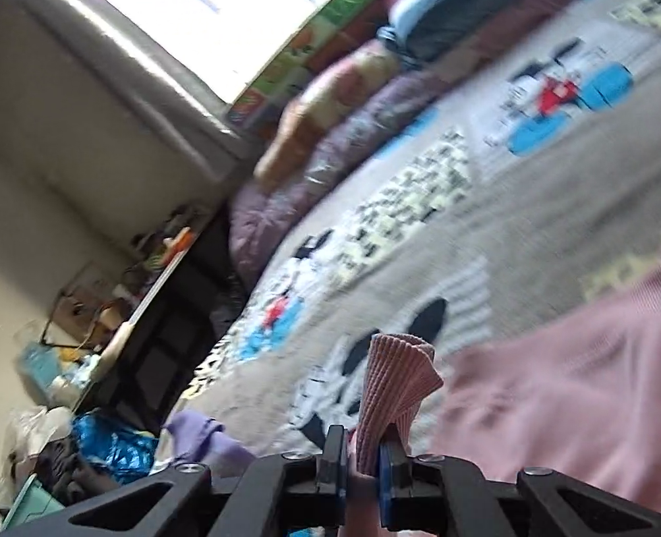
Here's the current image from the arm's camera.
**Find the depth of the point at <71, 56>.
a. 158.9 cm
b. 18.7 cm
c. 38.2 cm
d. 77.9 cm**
a. 158.9 cm

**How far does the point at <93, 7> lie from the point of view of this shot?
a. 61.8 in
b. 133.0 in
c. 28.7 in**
a. 61.8 in

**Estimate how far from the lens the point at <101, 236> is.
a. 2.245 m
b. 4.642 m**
a. 2.245 m

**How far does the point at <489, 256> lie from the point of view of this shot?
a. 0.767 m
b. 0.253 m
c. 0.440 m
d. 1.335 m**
c. 0.440 m

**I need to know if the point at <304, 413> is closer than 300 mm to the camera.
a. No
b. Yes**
a. No

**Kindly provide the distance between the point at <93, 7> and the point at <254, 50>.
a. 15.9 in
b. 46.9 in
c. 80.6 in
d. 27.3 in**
d. 27.3 in

